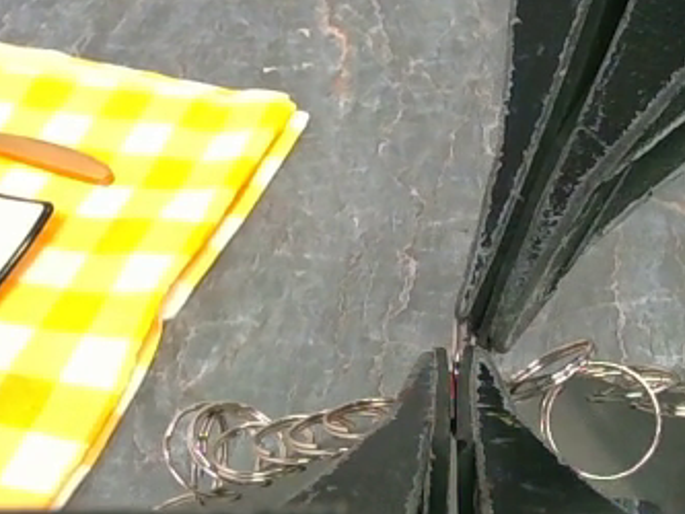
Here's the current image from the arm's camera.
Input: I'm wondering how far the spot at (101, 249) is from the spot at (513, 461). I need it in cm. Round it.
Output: I get 37cm.
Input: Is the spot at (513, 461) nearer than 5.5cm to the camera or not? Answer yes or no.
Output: no
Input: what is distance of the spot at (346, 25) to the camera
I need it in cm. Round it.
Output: Around 57cm.
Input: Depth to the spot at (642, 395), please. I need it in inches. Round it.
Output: 14in, roughly.
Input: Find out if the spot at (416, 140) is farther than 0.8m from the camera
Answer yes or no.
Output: no
